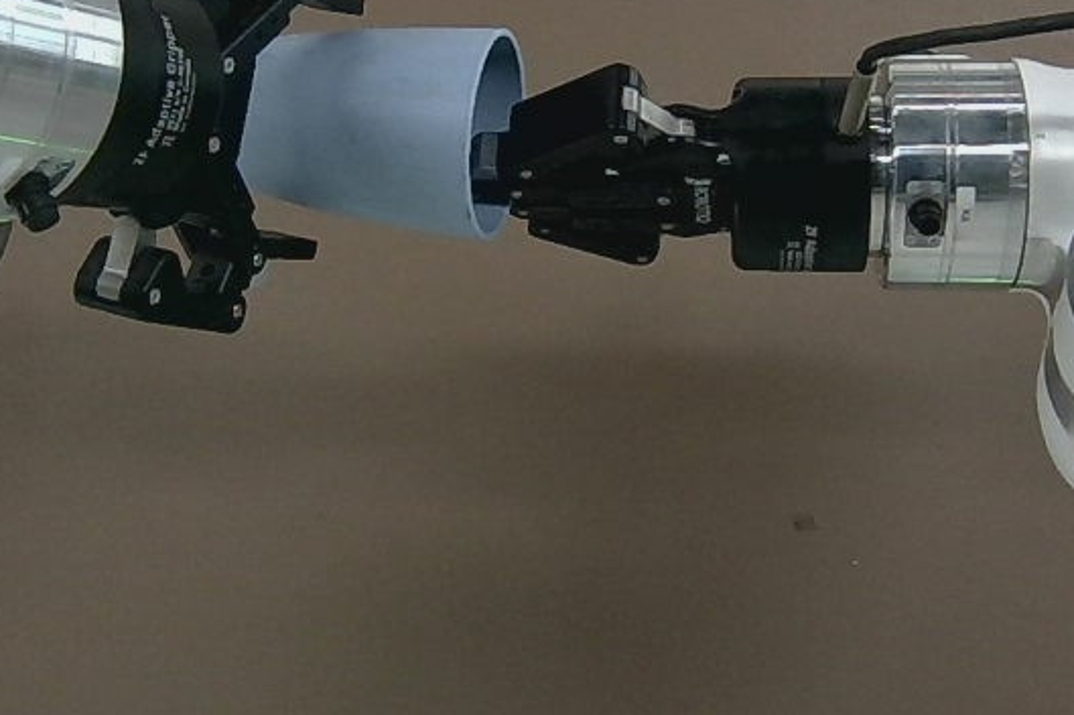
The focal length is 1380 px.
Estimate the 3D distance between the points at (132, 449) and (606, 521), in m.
0.291
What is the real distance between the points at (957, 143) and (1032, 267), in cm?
5.8
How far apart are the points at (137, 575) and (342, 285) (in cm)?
21.4
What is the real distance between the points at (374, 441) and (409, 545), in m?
0.066
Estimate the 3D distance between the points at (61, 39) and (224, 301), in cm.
15.4
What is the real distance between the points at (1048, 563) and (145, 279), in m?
0.624
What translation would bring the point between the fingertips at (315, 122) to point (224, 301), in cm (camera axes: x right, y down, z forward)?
-2.1, 6.4, -5.5
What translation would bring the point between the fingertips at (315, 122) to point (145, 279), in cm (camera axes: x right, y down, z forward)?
-3.7, 5.5, -9.3
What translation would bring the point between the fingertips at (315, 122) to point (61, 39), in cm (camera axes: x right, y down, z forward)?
-2.8, -0.7, -19.1
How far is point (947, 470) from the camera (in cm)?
83.9
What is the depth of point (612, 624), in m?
0.836
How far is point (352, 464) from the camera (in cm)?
84.0
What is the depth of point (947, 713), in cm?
82.7
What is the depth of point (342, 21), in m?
0.862
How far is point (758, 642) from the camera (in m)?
0.836
